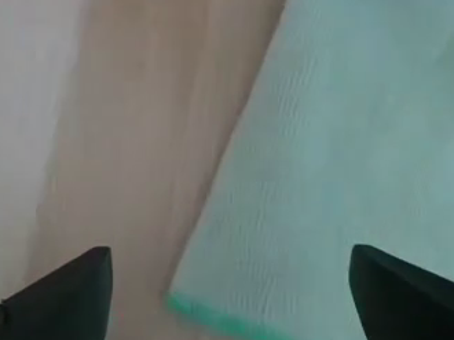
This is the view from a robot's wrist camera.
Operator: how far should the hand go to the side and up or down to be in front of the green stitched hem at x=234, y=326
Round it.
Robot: Correction is 0.01m right and 0.05m down.
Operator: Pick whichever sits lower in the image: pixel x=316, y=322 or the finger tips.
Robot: Pixel x=316, y=322 is lower in the image.
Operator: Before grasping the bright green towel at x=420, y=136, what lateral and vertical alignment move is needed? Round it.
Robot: About 0.10m right and 0.01m up.
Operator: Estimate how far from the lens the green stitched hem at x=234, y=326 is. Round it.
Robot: About 0.17m from the camera.
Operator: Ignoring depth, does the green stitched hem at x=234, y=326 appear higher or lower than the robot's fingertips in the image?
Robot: The green stitched hem at x=234, y=326 is lower in the image.
